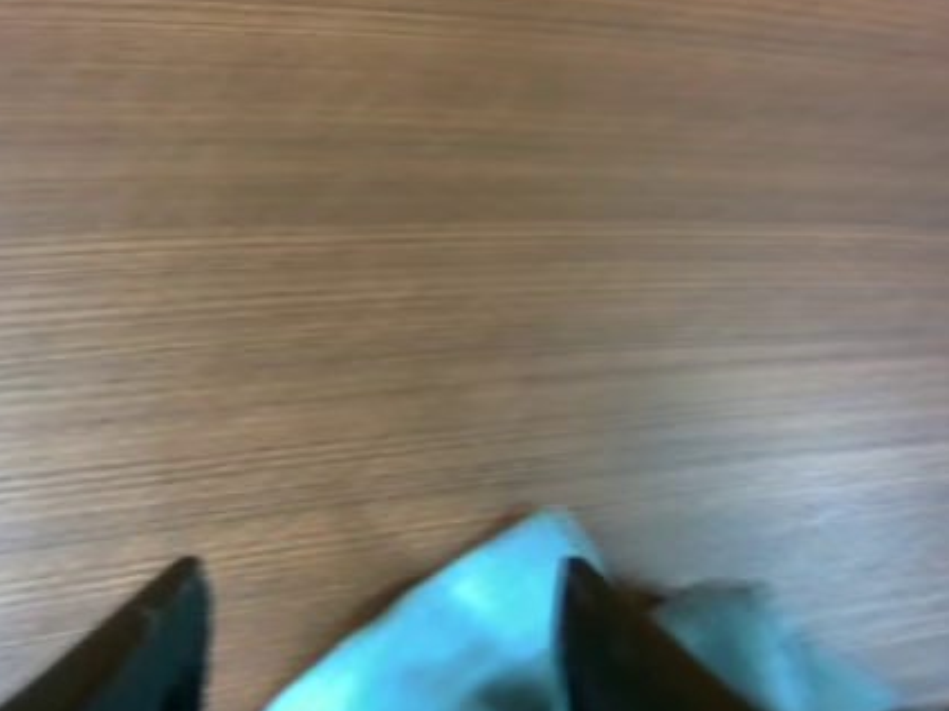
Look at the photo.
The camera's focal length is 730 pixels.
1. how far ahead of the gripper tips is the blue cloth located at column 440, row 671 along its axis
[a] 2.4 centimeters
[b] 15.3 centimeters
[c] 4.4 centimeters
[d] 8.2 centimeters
[c]
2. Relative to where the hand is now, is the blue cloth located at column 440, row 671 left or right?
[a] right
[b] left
[a]
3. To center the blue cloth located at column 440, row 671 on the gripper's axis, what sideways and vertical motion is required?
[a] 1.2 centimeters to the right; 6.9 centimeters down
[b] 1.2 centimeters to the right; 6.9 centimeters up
[a]
